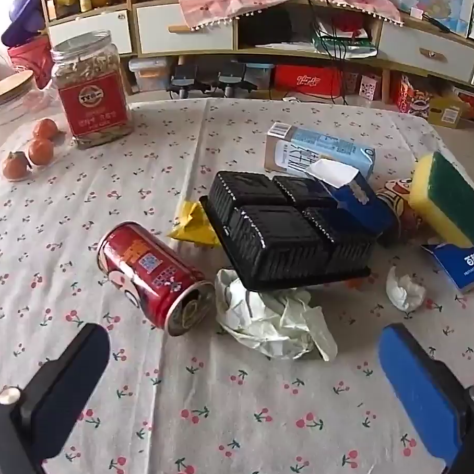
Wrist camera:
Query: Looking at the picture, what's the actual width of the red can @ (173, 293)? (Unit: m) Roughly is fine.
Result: 0.05 metres
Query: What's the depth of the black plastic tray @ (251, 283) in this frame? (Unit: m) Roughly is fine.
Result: 0.20 metres
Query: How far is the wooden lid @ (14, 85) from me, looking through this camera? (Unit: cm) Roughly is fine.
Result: 30 centimetres
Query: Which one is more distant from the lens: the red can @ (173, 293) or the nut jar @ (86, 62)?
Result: The nut jar
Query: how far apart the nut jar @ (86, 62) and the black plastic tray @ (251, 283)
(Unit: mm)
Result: 346 millimetres
